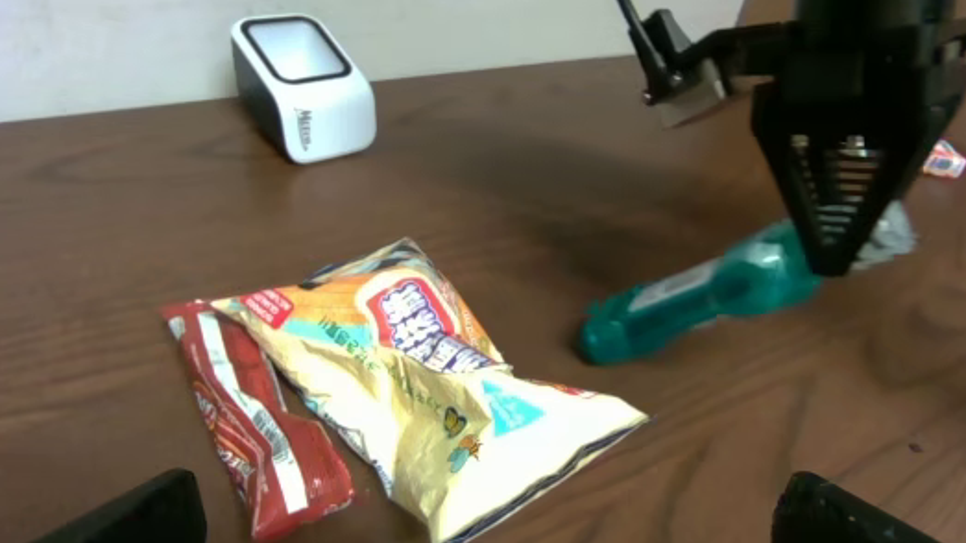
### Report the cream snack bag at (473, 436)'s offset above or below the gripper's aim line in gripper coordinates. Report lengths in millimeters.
87 millimeters down

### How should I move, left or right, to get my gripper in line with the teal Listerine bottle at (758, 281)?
right

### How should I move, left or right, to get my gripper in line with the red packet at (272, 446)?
left

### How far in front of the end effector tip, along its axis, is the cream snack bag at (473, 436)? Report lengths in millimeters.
about 122 millimeters

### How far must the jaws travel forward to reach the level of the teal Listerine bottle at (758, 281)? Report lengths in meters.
about 0.197 meters

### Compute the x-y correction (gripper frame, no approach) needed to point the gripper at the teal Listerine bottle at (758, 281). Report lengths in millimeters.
135 millimeters to the right, 52 millimeters down

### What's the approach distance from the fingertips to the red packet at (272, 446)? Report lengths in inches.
about 5.4 inches

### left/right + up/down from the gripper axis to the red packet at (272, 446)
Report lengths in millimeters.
93 millimeters to the left, 105 millimeters down

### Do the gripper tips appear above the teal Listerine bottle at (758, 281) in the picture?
no

